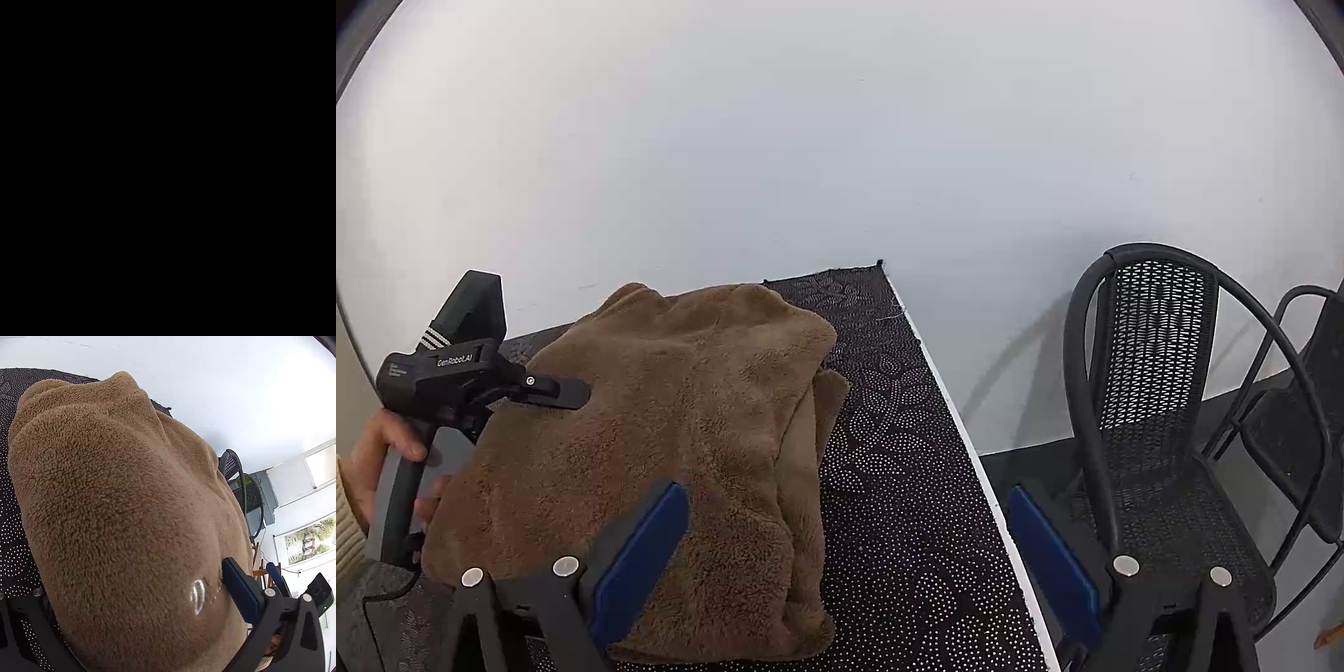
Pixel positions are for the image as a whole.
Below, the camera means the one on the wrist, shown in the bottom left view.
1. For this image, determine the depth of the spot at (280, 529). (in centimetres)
Roughly 263.1 cm
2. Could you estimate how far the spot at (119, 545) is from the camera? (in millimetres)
Roughly 57 mm
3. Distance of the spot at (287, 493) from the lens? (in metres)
Roughly 2.596 m
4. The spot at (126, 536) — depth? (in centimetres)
Roughly 5.9 cm
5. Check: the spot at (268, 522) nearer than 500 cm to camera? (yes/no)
Yes
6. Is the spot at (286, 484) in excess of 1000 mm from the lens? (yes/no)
Yes
